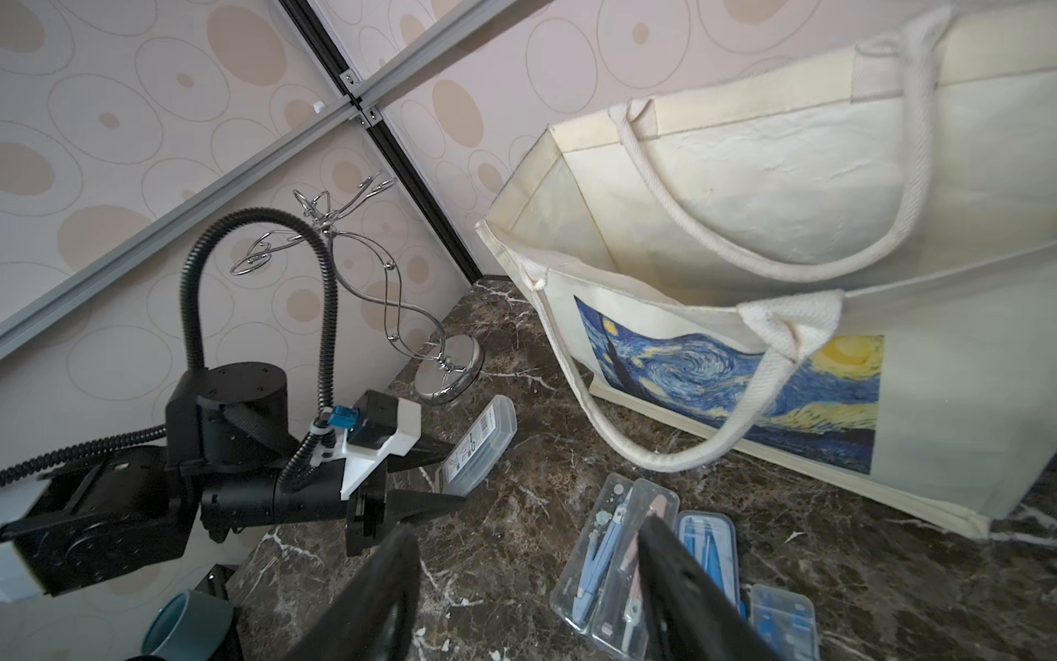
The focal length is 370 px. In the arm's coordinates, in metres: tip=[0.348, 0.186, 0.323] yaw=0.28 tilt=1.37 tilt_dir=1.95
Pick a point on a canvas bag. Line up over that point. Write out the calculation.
Canvas bag: at (943, 412)
Where the gripper would land: below the image
Error right in the image ~ 0.179 m
Error up in the image ~ 0.090 m
Image right, in the arm's axes = (cos(yaw), sin(yaw)) = (cos(0.28), sin(0.28)) = (0.961, 0.276)
Image up, in the arm's axes = (-sin(yaw), cos(yaw)) = (-0.276, 0.961)
Move = error right * image right + error up * image up = 0.179 * (0.961, 0.276) + 0.090 * (-0.276, 0.961) = (0.147, 0.136) m
Target = tip + move = (0.348, 0.186) + (0.147, 0.136) = (0.495, 0.322) m
Length of the move = sqrt(0.147**2 + 0.136**2) = 0.200 m
Lined up to begin with (within 0.02 m)? 0.200 >= 0.02, so no
